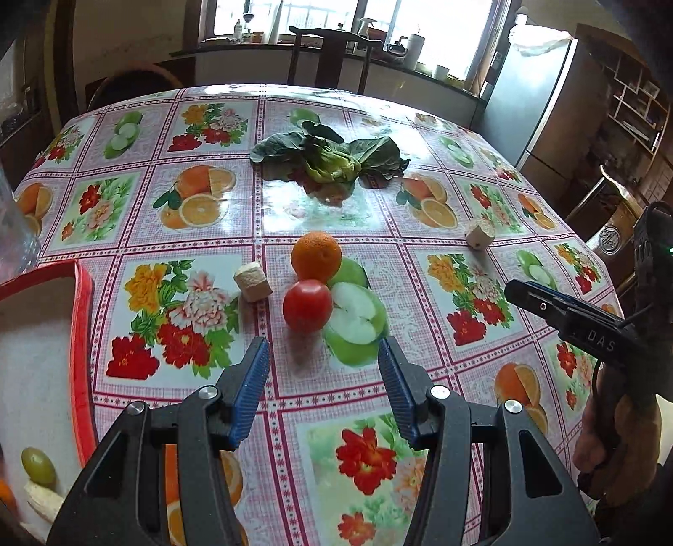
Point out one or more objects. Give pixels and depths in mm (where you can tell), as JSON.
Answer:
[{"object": "green grape", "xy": [39, 465]}, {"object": "orange", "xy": [316, 256], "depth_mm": 169}, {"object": "red tomato", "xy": [306, 305], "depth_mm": 148}, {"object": "red tray", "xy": [82, 348]}, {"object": "pale cut chunk", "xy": [252, 287], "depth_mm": 156}, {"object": "leafy green vegetable", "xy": [332, 157], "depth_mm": 238}]

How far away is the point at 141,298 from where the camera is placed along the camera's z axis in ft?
0.50

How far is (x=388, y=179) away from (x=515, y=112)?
1.47m

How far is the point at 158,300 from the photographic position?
15.6cm

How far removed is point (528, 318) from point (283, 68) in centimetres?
147.0

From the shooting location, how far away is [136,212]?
0.646 ft

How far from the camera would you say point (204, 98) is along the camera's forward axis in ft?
0.90

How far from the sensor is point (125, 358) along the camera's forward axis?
12.6 cm

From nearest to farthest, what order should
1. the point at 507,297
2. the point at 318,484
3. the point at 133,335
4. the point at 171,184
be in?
the point at 318,484 < the point at 133,335 < the point at 507,297 < the point at 171,184

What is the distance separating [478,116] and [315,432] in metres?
1.92

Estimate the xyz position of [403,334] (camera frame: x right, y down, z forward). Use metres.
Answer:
(0.057, 0.042, 0.176)

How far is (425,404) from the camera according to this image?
71 mm

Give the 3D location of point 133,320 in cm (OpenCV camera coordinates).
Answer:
(-13.2, 3.1, 14.2)

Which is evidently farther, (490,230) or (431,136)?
(431,136)

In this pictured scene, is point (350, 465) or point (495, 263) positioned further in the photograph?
point (495, 263)

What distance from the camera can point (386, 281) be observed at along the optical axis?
0.20 meters

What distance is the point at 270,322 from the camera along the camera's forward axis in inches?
6.47

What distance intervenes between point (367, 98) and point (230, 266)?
15.12 inches
